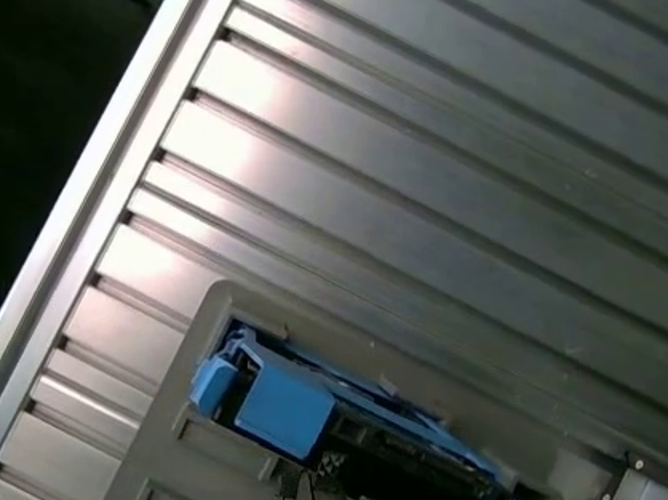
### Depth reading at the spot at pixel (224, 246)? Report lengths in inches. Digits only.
14.0

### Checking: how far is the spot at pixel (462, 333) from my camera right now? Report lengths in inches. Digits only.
14.5

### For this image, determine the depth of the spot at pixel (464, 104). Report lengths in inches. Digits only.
14.6

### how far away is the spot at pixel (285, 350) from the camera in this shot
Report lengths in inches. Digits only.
12.9

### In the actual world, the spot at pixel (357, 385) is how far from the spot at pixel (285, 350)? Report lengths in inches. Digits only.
1.6

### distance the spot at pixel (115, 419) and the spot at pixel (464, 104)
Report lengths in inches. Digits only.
10.5

